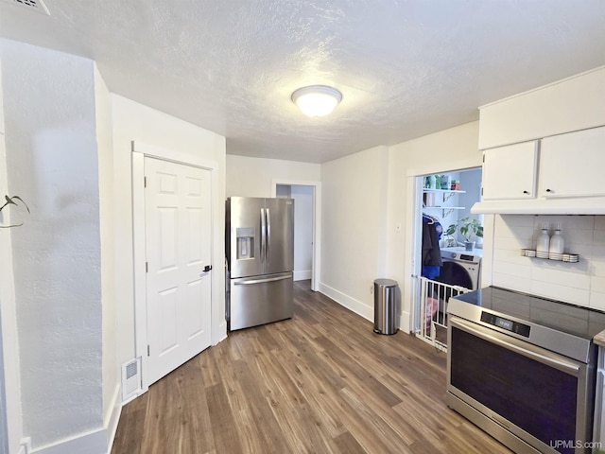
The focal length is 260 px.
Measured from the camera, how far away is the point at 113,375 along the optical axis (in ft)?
6.13

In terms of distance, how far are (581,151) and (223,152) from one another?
2978 mm

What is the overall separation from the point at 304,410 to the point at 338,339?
1.18 metres

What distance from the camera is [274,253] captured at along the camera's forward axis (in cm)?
345

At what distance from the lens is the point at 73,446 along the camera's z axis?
151 centimetres

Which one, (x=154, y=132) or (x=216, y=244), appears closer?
(x=154, y=132)

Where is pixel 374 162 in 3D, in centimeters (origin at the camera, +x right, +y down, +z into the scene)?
(98, -88, 346)

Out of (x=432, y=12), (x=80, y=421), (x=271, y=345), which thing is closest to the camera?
(x=432, y=12)

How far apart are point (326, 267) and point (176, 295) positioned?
270 centimetres

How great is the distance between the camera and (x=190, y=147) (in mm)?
2537

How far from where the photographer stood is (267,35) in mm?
1251

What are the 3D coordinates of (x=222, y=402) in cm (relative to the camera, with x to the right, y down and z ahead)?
(-64, 141, 205)

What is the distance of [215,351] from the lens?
279cm

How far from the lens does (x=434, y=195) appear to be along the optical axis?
4098mm

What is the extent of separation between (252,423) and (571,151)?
2.79 meters

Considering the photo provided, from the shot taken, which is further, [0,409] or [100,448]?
[100,448]

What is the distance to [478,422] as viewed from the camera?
5.90 ft

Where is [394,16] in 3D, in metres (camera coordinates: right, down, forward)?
(0.40, -0.92, 1.12)

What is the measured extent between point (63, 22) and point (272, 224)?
2511 millimetres

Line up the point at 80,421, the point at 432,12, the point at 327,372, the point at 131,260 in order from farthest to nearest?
the point at 327,372, the point at 131,260, the point at 80,421, the point at 432,12

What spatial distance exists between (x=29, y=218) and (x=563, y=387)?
3084 millimetres

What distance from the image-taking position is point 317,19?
1.14 meters
